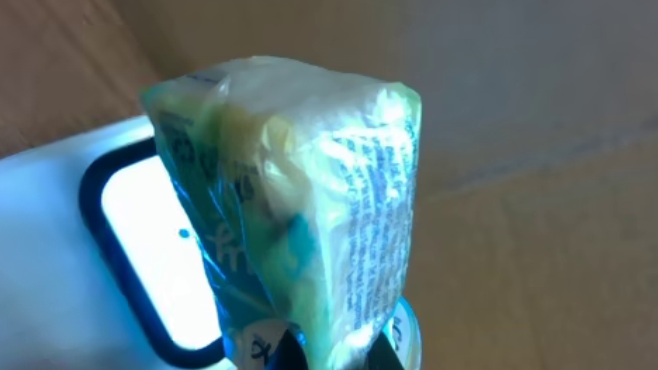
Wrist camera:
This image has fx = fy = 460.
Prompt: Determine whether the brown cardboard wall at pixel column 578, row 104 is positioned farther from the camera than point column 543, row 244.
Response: No.

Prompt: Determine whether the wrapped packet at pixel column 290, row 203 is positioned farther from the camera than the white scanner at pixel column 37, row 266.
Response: No.

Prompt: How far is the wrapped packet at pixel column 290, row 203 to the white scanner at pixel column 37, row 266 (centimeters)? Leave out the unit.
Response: 9.5

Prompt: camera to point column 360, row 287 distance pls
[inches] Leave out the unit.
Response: 3.1

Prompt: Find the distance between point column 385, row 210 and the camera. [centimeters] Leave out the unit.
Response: 7.9

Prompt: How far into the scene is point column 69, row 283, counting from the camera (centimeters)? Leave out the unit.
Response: 12.8

